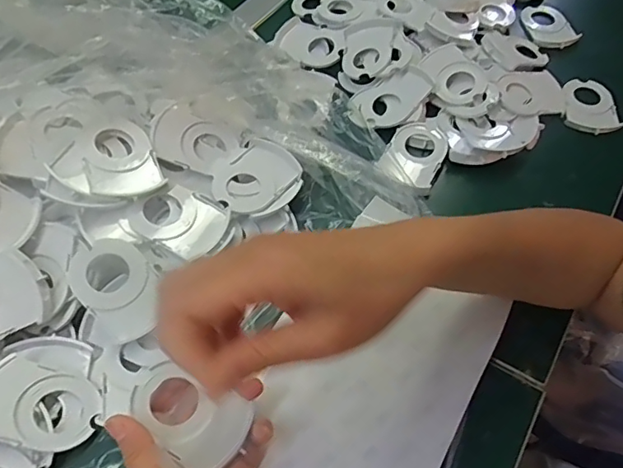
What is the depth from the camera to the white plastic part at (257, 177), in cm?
45.7
